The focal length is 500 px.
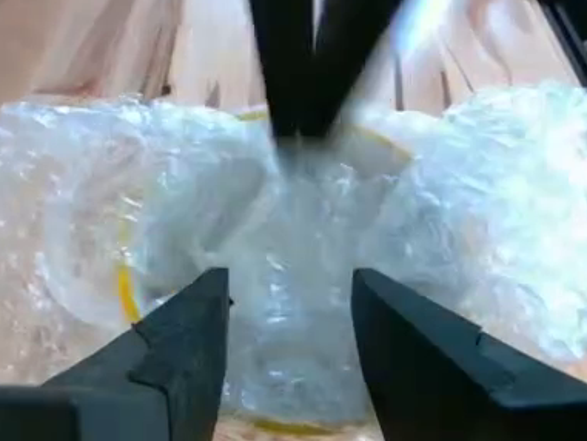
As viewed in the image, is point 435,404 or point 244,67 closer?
point 435,404

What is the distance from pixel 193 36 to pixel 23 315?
8.52 inches

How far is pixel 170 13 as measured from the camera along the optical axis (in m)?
0.34

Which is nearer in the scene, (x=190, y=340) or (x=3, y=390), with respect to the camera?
(x=3, y=390)

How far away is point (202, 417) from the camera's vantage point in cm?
7.2

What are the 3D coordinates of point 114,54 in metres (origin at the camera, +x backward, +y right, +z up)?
(-0.308, -0.115, 0.107)

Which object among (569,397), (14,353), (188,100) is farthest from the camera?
(188,100)

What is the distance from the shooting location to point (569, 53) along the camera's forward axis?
0.38 metres

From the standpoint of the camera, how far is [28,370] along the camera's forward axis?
0.19 metres

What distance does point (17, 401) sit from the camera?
34 mm

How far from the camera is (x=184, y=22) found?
0.34 meters

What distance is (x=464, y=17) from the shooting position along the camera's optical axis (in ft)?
1.28

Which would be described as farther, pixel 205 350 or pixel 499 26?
pixel 499 26

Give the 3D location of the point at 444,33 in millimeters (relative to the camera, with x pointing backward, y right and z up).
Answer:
(-376, 110, 139)

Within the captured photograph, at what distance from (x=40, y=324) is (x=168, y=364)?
6.43 inches

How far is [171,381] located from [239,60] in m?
0.29

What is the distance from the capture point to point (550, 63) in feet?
1.21

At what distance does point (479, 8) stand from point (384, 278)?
37.1 cm

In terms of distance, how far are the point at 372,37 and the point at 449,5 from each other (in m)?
0.34

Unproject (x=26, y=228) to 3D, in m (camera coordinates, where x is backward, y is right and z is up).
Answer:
(-0.220, -0.124, -0.004)

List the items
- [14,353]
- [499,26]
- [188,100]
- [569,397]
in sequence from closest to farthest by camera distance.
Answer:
[569,397] < [14,353] < [188,100] < [499,26]

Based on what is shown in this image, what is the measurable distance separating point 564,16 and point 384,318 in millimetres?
419

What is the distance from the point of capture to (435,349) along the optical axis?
0.234 feet
